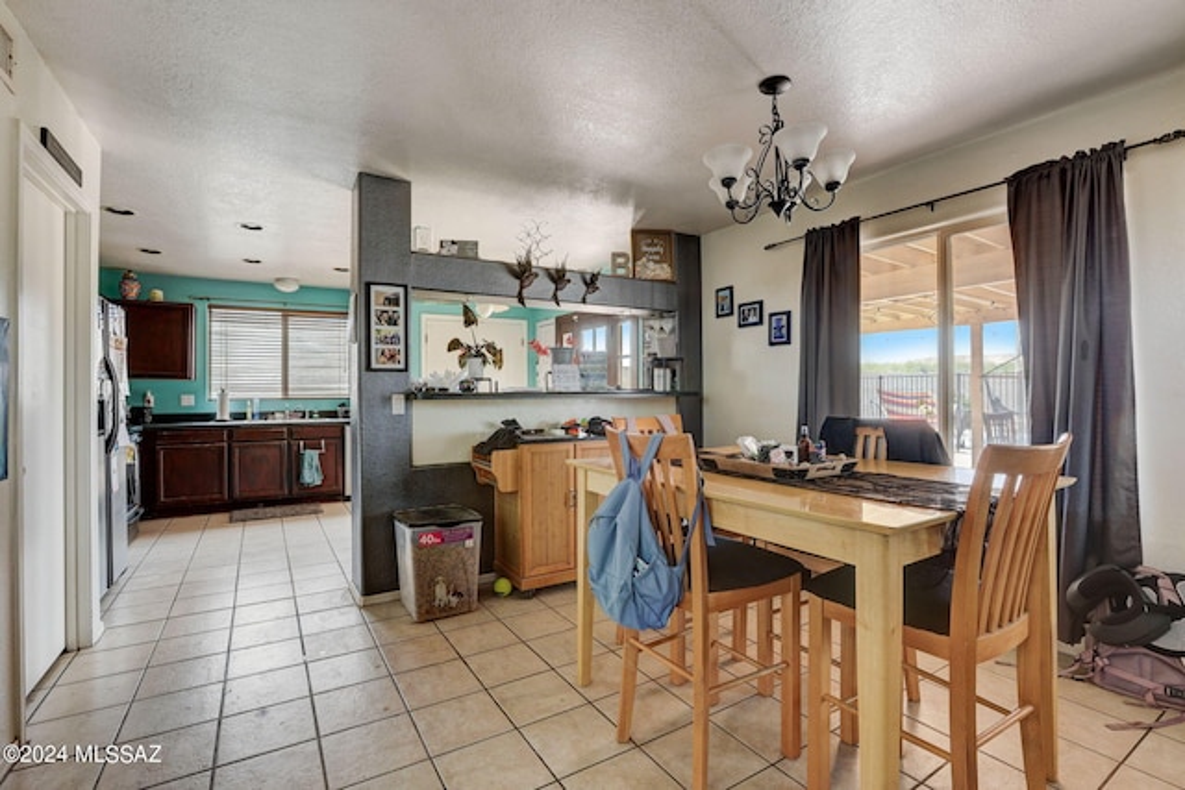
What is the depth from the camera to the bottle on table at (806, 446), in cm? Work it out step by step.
Opposite edges: (805, 424), (806, 463)
Physical size across the line of sight ≈ 14.6 cm
Size in pixels = √((806 − 805)² + (463 − 424)²) = 39 px
Focal length ≈ 570 px
Distance from the camera = focal length × physical size / size in pixels = 570 × 14.6 / 39 = 213.4 cm
